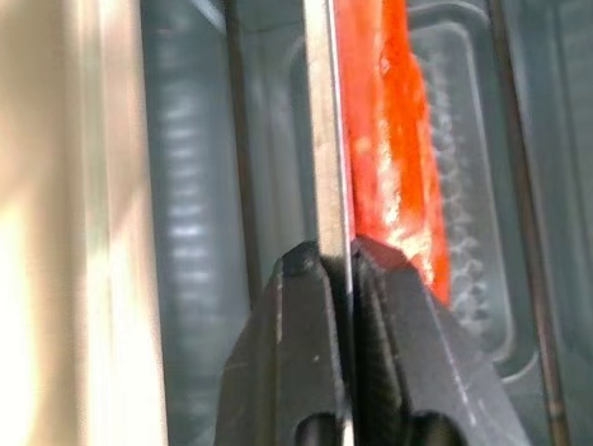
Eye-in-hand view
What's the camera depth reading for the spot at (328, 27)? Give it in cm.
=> 9.5 centimeters
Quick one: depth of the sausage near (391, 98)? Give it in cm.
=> 10.4 centimeters
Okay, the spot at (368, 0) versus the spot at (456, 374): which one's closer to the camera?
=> The spot at (456, 374)
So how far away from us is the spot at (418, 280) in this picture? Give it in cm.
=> 7.4 centimeters
